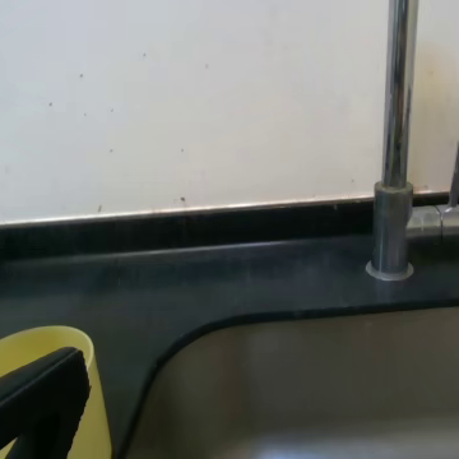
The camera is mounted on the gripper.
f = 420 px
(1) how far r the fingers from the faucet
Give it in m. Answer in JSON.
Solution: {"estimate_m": 0.339}
